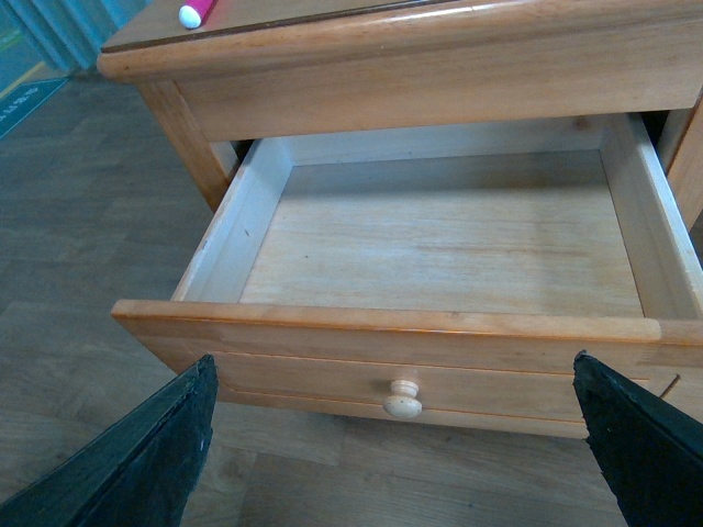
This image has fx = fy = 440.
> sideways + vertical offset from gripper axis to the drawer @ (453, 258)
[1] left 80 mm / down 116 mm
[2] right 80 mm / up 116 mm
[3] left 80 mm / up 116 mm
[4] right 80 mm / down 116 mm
[4] right 80 mm / down 116 mm
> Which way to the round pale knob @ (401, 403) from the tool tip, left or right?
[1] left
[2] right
[2] right
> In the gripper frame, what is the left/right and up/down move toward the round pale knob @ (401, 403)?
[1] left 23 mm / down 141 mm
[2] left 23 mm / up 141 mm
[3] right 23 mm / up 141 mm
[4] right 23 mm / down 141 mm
[4] right 23 mm / down 141 mm
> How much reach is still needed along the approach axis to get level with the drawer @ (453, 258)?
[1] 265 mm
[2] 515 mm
[1] 265 mm
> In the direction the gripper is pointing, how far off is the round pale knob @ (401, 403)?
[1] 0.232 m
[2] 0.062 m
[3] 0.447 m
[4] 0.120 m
[4] 0.120 m
